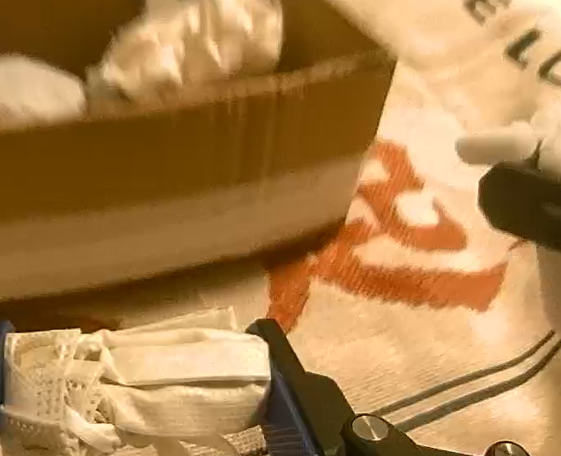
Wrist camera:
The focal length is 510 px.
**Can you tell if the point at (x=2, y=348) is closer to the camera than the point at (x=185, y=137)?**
Yes

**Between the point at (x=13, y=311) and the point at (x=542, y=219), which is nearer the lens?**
The point at (x=542, y=219)

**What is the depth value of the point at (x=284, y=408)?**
9.5cm

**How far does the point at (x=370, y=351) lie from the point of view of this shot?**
24.3cm

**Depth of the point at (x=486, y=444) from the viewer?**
21.9cm

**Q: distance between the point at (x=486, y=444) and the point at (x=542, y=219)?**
14.2cm

